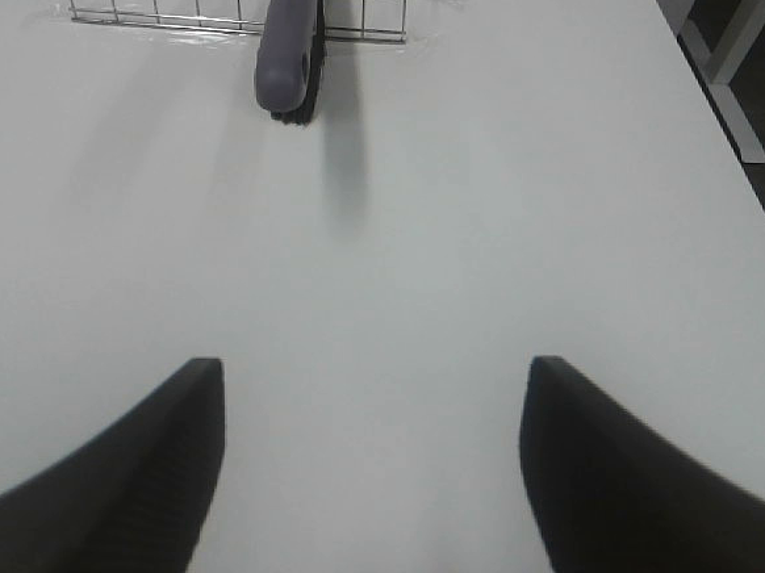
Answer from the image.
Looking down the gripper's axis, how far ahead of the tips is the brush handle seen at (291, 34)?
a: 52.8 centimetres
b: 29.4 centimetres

b

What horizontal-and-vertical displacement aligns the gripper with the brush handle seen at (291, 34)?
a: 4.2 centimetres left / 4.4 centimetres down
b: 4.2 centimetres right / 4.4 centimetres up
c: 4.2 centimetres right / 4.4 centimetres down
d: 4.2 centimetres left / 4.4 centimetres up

d

